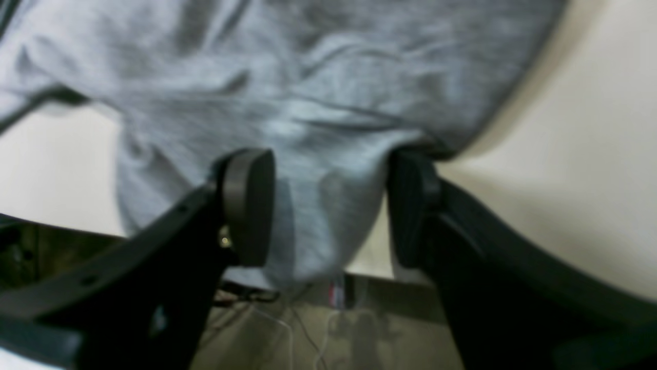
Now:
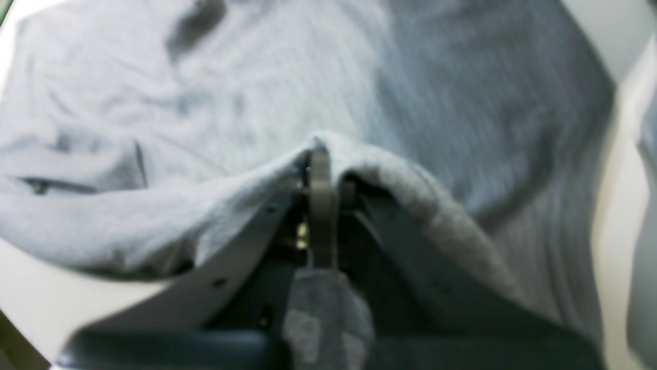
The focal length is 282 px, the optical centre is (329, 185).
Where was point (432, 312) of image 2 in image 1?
on the gripper
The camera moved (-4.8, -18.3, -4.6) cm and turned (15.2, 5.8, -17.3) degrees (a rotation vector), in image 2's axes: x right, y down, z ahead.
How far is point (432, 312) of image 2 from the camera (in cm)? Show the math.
In image 1: it moves with the camera, so can't triangulate
Depth ≈ 5.1 cm
